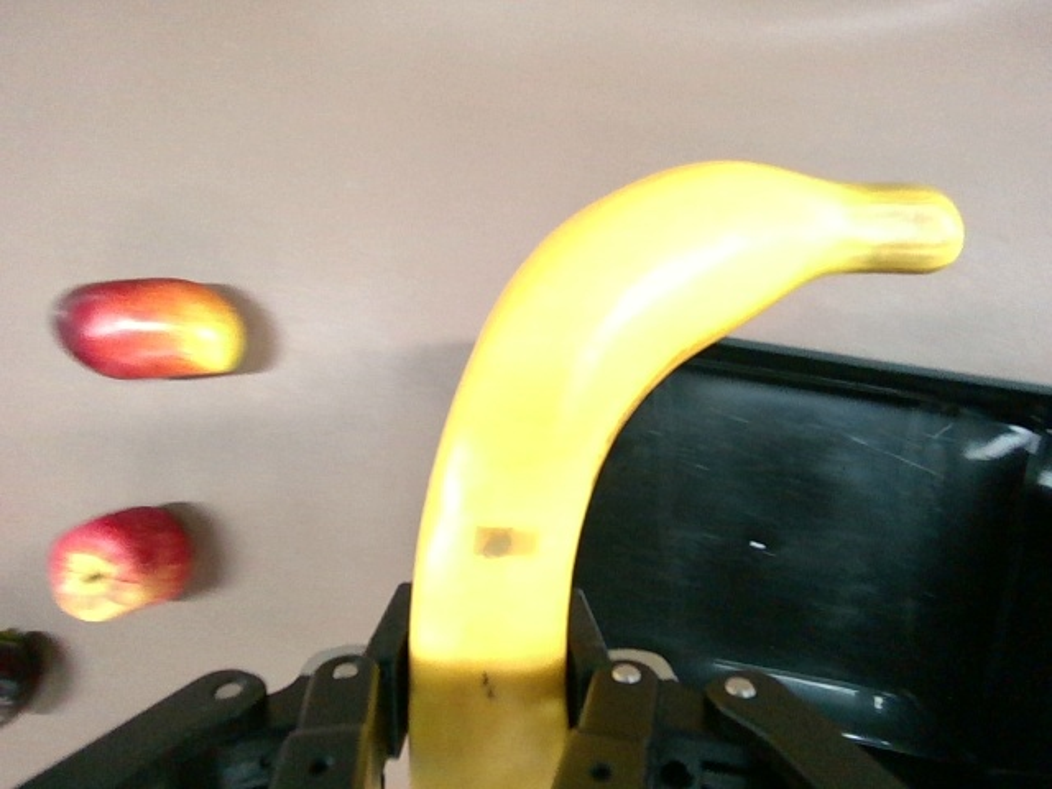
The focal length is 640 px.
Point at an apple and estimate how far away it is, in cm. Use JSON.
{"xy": [125, 559], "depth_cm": 38.3}
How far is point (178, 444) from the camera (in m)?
0.441
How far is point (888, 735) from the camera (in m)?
0.392
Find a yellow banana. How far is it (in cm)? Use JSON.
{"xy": [687, 250], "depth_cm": 11.9}
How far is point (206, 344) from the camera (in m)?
0.392
